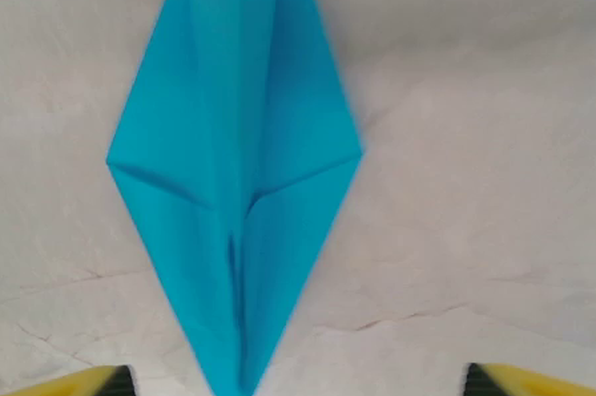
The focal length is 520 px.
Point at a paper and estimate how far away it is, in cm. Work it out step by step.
Location: (236, 152)
Edge pixels: (115, 137), (333, 218)
Apparent span = sqrt((333 - 115)^2 + (218 - 137)^2) = 233 px
Real span: about 10.6 cm
Depth = focal length * real span / apparent span = 520 * 10.6 / 233 = 23.7 cm
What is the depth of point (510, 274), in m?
0.24
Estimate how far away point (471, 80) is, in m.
0.23
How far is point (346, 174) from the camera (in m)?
0.24
